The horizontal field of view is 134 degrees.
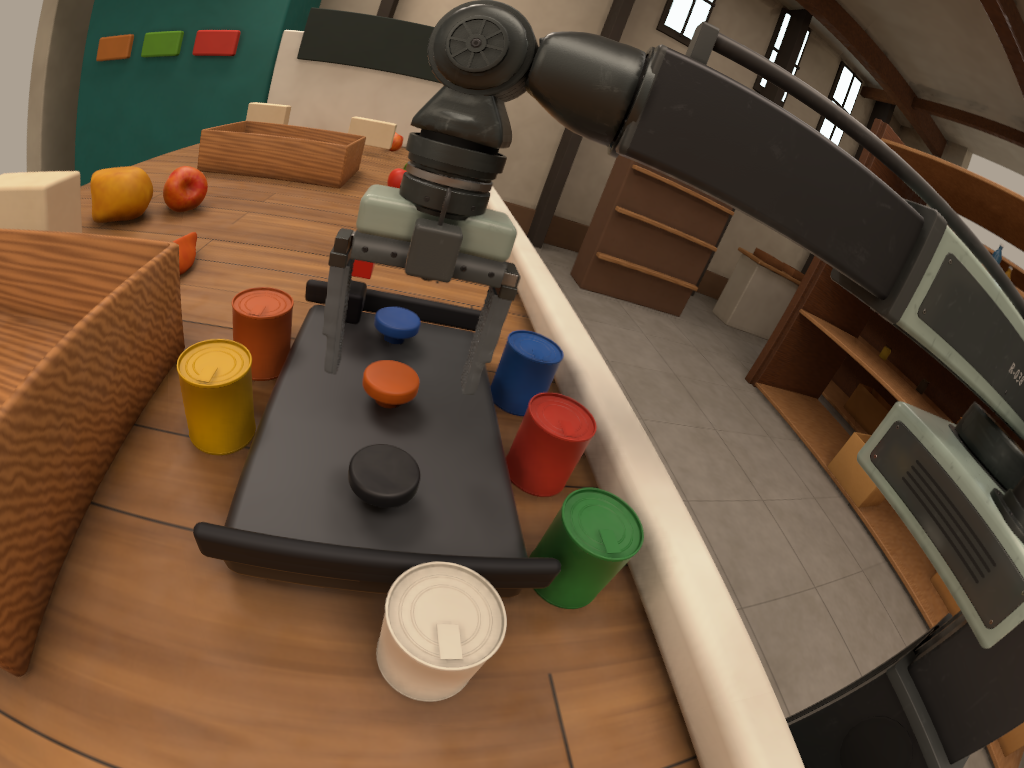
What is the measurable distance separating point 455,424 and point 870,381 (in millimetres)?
5670

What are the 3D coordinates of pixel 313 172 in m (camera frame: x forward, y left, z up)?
(1.224, 0.653, 0.696)

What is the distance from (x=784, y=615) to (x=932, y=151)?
7238 mm

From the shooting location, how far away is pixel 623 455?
47.7cm

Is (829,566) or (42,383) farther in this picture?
(829,566)

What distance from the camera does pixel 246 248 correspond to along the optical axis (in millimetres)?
746

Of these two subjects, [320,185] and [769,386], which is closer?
[320,185]

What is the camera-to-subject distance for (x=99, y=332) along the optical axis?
26.1 cm

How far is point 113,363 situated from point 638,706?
570mm

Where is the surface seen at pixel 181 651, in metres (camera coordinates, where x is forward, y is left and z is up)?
(0.215, 0.244, -0.197)

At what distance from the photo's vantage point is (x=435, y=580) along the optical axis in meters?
0.27

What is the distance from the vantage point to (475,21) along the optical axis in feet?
0.64

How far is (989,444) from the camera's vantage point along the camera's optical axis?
299mm

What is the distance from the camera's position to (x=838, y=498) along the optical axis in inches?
94.26

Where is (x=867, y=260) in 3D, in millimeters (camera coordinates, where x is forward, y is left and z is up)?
(229, -251, 87)

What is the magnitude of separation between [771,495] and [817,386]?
2216 mm

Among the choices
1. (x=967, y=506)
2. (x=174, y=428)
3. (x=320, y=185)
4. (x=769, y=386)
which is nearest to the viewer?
(x=967, y=506)

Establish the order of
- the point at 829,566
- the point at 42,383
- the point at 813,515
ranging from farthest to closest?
the point at 813,515
the point at 829,566
the point at 42,383

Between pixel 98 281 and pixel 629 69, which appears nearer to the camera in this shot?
pixel 629 69

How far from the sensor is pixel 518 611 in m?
0.35

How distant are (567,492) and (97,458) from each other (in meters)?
0.51

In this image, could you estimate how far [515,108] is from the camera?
397.8cm

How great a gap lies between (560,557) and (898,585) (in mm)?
3016
